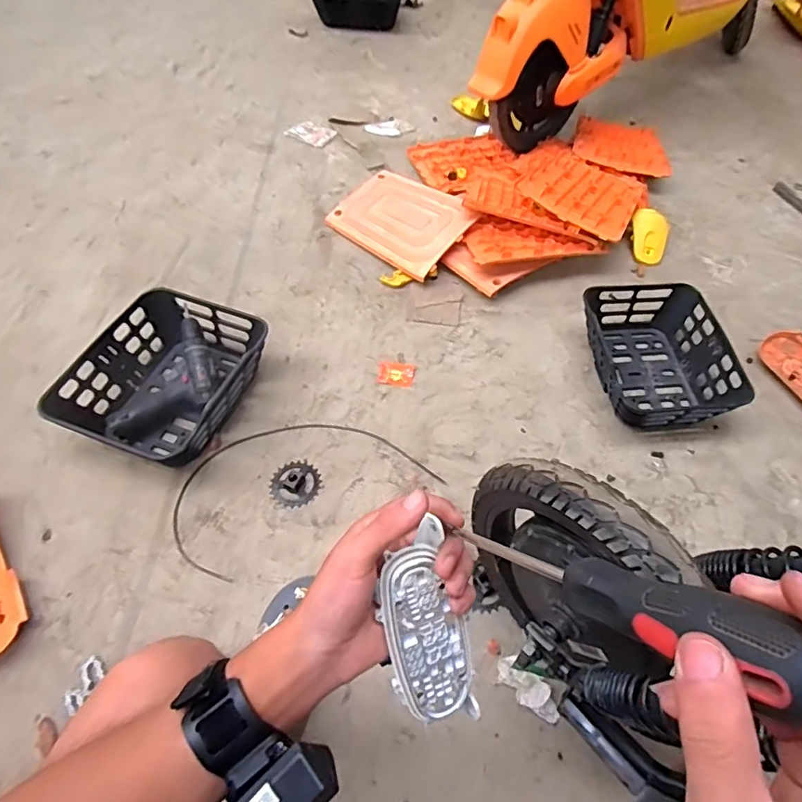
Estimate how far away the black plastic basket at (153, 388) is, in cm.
97.6
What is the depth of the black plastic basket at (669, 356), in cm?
111.3
